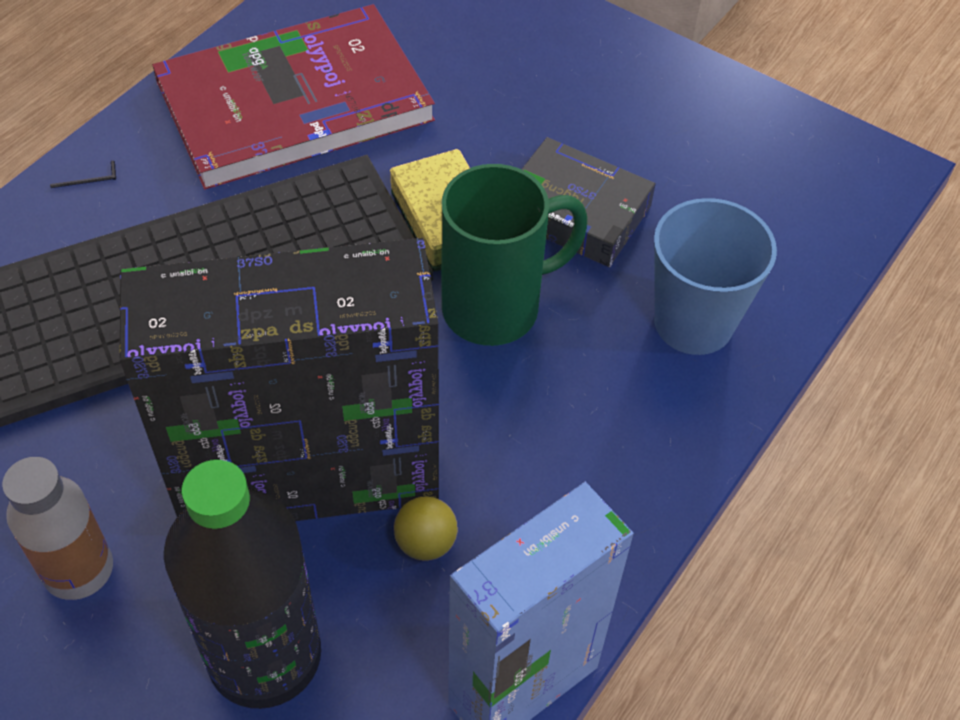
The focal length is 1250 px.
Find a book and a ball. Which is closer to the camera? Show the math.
Book: at (291, 95), depth ≈ 100.9 cm
Ball: at (425, 528), depth ≈ 76.5 cm
Compare the depths: 76.5 < 100.9
Answer: ball
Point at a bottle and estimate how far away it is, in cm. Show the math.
Location: (243, 587)
Opposite edges: (181, 608), (303, 559)
Size in the image = √((303 − 181)² + (608 − 559)²) = 131 px
Actual size ≈ 6.7 cm
Depth = focal length × actual size ÷ size in the image = 1250 × 6.7 ÷ 131 = 63.9 cm
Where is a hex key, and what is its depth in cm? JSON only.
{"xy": [88, 180], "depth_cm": 97.2}
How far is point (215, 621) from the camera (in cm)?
63.5
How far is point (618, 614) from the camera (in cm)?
77.6
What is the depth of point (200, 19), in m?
2.057
